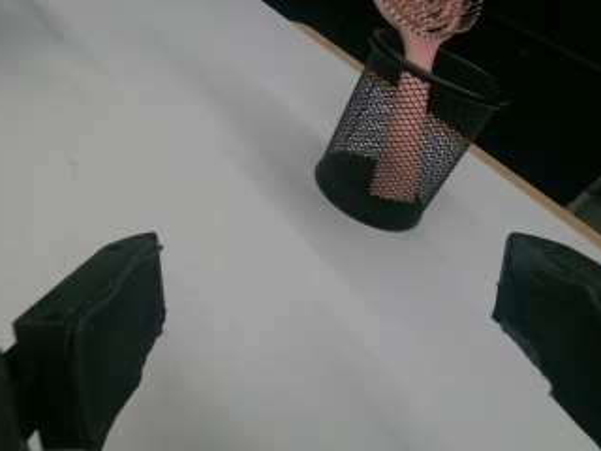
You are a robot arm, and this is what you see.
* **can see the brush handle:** Y.
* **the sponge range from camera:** Sponge not found.
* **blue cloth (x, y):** Not in this picture.
